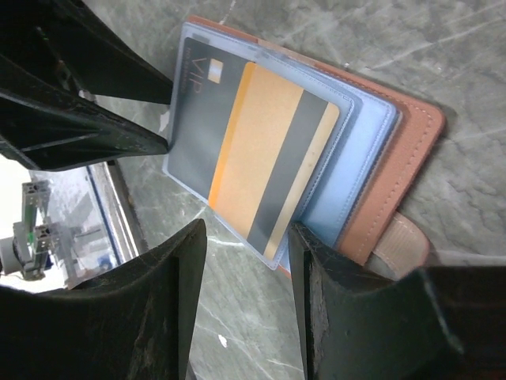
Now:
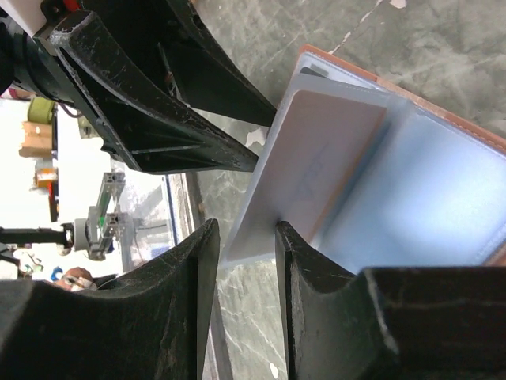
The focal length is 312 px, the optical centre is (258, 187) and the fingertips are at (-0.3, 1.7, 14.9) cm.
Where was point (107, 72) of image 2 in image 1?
out of view
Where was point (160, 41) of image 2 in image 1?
[39, 25]
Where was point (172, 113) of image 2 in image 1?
[55, 101]
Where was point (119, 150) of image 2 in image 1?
[6, 149]
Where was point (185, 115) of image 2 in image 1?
[72, 103]
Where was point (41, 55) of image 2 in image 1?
out of view
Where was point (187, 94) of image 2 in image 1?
[86, 83]
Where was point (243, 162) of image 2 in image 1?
[148, 145]
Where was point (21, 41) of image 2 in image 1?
out of view
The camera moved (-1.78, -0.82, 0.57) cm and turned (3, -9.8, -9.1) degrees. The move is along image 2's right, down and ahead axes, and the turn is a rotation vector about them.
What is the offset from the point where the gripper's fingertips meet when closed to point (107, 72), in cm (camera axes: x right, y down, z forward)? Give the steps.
Same point in image 1: out of view, so can't triangulate
Depth ≈ 14.0 cm
Right of the camera = (x - centre x) · depth / focal length = (107 - 258) · 14.0 / 312 = -6.8 cm
Down from the camera = (y - centre y) · depth / focal length = (72 - 187) · 14.0 / 312 = -5.2 cm
From the fingertips = (right, down, depth) - fingertips = (-6.8, -5.2, 14.0) - (-0.3, 1.7, 14.9) = (-6.5, -6.9, -0.9) cm
Between the fingers? no
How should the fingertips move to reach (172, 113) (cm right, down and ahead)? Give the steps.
Same point in image 1: (55, 101)
Lens distortion: too large to triangulate
Depth ≈ 16.5 cm
Right of the camera = (x - centre x) · depth / focal length = (172 - 258) · 16.5 / 312 = -4.5 cm
Down from the camera = (y - centre y) · depth / focal length = (113 - 187) · 16.5 / 312 = -3.9 cm
From the fingertips = (right, down, depth) - fingertips = (-4.5, -3.9, 16.5) - (-0.3, 1.7, 14.9) = (-4.2, -5.6, 1.6) cm
Between the fingers? no
